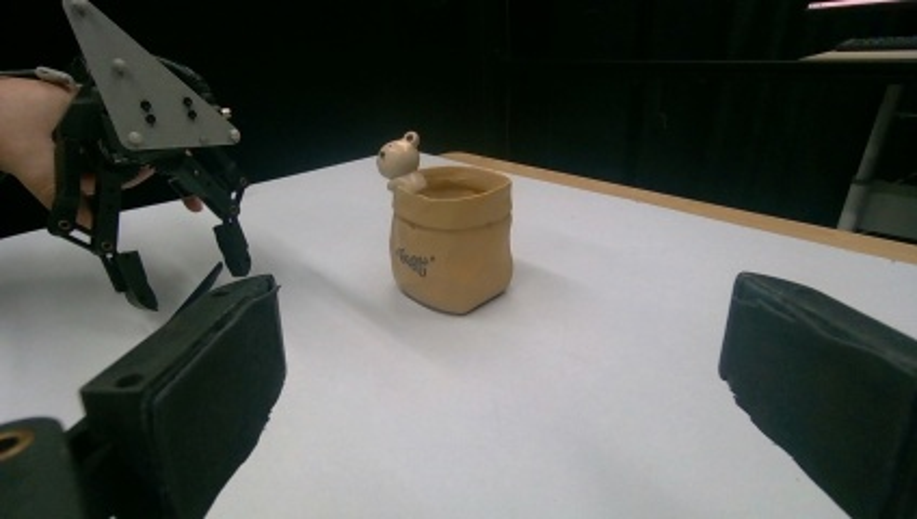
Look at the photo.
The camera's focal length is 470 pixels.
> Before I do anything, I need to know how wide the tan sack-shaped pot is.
7.8 centimetres.
